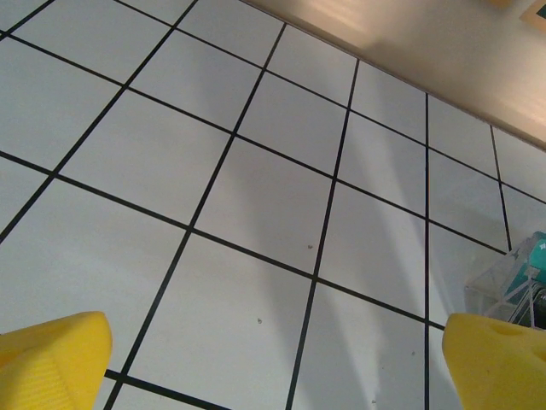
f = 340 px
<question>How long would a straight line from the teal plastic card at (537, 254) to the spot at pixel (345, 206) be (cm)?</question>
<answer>15 cm</answer>
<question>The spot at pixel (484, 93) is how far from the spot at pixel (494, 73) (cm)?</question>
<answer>3 cm</answer>
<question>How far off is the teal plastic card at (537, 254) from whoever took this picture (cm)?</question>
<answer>25 cm</answer>
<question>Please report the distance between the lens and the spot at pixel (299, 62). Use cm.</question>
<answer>38 cm</answer>
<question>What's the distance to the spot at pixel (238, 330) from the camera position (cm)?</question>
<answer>22 cm</answer>
